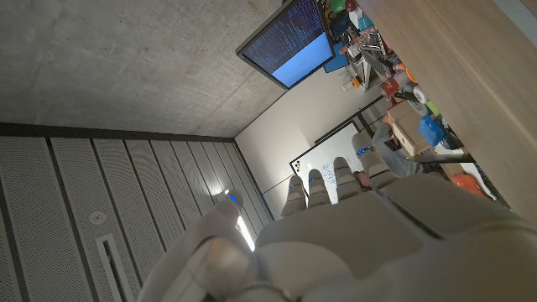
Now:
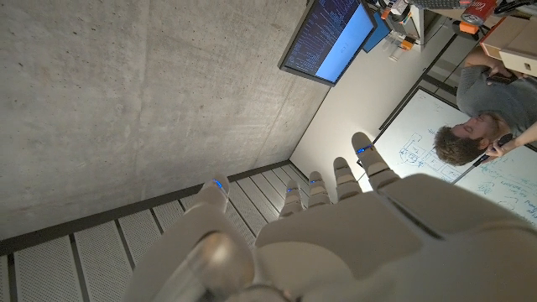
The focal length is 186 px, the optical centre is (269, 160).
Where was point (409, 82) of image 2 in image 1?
[347, 113]
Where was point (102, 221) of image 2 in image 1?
out of view
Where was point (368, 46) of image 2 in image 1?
[328, 68]
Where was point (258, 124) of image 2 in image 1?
[209, 93]
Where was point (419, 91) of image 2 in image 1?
[351, 124]
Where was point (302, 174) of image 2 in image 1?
[242, 156]
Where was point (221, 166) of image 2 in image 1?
[156, 120]
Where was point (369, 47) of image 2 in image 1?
[329, 69]
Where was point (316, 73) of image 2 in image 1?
[273, 73]
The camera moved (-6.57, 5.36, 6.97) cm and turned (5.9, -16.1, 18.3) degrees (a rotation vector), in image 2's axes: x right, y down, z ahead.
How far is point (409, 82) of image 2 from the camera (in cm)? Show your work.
Match in image 1: (347, 113)
Lens distortion: small, but non-square pixels can throw off triangulation
Depth ≈ 181.8 cm
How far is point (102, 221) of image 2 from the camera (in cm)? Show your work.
Match in image 1: out of view, so can't triangulate
Depth ≈ 120.9 cm
